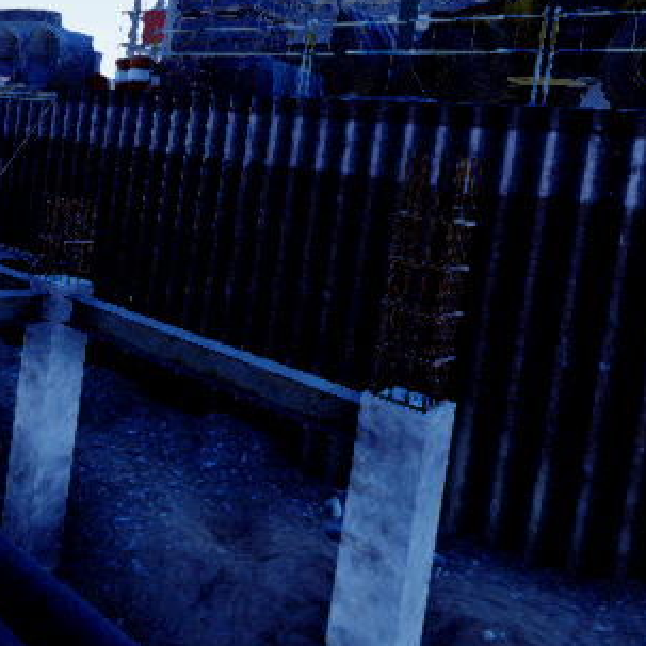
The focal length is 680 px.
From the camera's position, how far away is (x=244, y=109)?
1223 cm

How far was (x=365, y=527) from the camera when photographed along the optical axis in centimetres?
659

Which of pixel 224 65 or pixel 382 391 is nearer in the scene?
pixel 382 391

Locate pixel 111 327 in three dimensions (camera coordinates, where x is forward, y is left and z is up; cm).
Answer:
(844, 269, -5)

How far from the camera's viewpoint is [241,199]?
12.3 m

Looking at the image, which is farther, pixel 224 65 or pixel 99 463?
pixel 224 65

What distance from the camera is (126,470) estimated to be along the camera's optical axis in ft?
38.4

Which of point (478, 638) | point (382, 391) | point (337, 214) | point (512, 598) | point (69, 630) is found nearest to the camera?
point (382, 391)

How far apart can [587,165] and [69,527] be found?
8.88 m

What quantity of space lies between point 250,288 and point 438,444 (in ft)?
21.5

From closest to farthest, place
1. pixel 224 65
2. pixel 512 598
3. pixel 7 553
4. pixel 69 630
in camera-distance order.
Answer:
pixel 69 630, pixel 7 553, pixel 512 598, pixel 224 65

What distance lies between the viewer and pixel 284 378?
7005 millimetres

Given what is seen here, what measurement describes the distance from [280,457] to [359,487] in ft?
19.7

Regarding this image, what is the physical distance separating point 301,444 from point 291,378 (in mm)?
5510

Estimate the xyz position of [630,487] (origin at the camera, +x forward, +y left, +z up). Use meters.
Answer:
(9.85, -3.57, -1.84)

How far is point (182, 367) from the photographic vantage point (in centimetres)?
784

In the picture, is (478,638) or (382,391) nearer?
(382,391)

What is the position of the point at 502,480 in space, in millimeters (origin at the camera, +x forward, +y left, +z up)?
(10621, -2277, -2007)

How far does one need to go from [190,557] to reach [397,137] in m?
6.84

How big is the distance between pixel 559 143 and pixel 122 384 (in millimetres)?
9311

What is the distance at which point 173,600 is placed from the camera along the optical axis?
30.6 feet

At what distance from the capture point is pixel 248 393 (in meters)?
7.43

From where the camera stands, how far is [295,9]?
37.9 m
